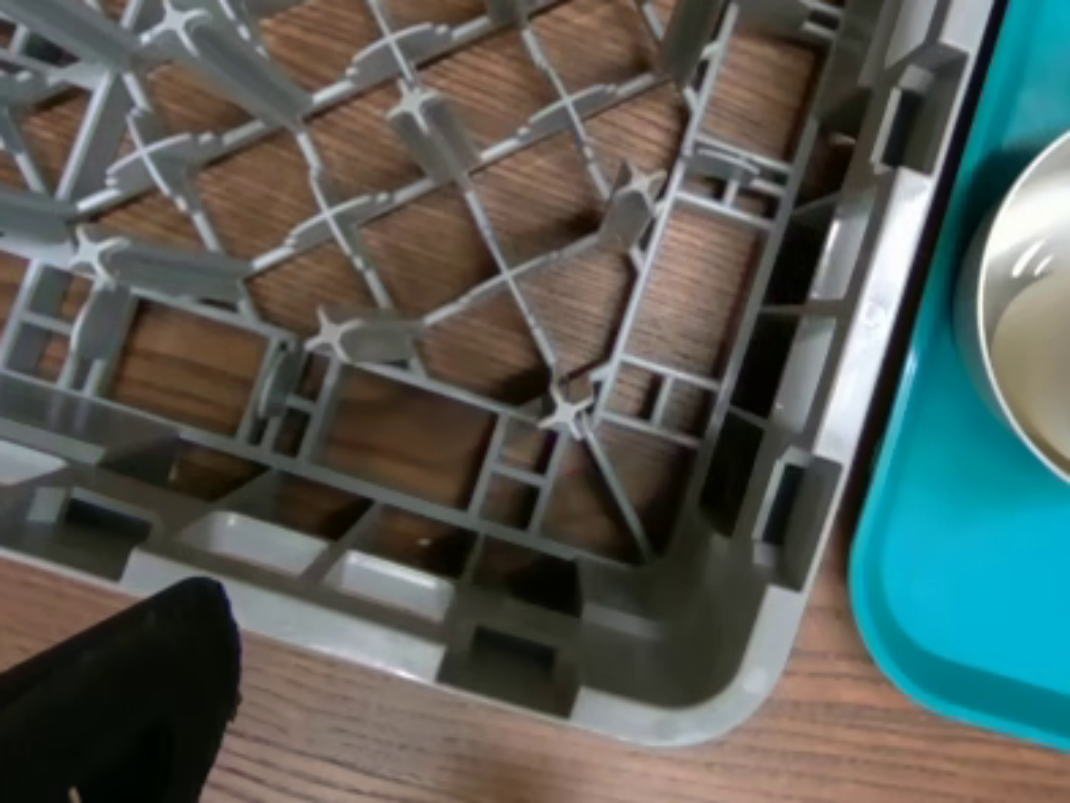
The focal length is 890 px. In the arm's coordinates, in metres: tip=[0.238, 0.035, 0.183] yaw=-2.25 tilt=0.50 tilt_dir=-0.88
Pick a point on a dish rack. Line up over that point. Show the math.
Dish rack: pixel (338, 232)
Going straight down, the gripper lands at: (594, 442)
Error right in the image ≈ -0.078 m
Error up in the image ≈ 0.063 m
Image right, in the arm's axes = (cos(yaw), sin(yaw)) = (cos(-2.25), sin(-2.25)) = (-0.628, -0.778)
Image up, in the arm's axes = (-sin(yaw), cos(yaw)) = (0.778, -0.628)
Move = error right · image right + error up · image up = -0.078 · (-0.628, -0.778) + 0.063 · (0.778, -0.628) = (0.098, 0.021) m
Target = tip + move = (0.238, 0.035) + (0.098, 0.021) = (0.336, 0.056) m
Distance to move = √(0.098² + 0.021²) = 0.100 m
Lined up already (within 0.02 m)? 0.100 ≥ 0.02, so no
